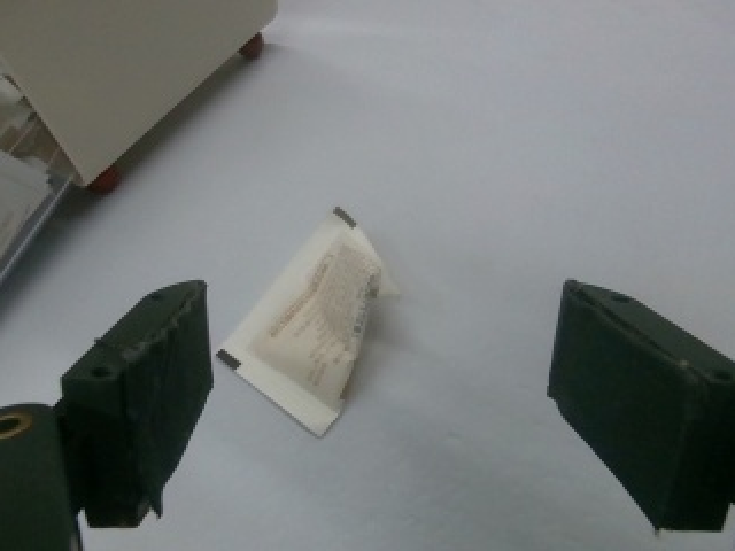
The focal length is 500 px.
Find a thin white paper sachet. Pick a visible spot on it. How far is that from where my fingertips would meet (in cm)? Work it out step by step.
Where the fingertips would meet: at (374, 304), depth ≈ 11.2 cm
Thin white paper sachet: at (292, 345), depth ≈ 16.6 cm
Forward = object depth - fingertip depth = 16.6 - 11.2 = 5.4 cm
Right of the fingertips ≈ -2.3 cm
Down from the fingertips ≈ 1.7 cm
Straight-line distance = √(forward² + right² + down²) = √(5.4² + (-2.3)² + 1.7²) = 6.1 cm
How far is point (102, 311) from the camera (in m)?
0.19
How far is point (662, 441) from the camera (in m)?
0.07
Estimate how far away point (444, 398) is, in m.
0.15
